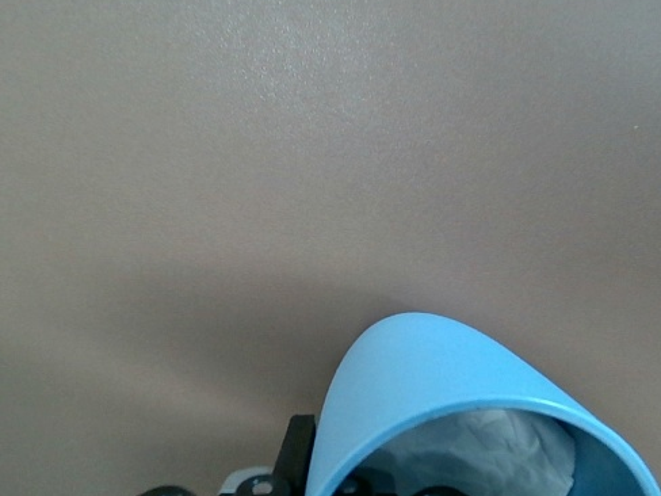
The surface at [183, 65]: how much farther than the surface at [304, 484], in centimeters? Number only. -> 6.6
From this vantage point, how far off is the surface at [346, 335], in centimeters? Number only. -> 20.6
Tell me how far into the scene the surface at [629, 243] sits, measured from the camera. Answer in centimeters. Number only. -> 20.0
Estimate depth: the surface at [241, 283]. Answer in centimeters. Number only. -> 20.4
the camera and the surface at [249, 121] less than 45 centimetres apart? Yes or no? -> Yes.
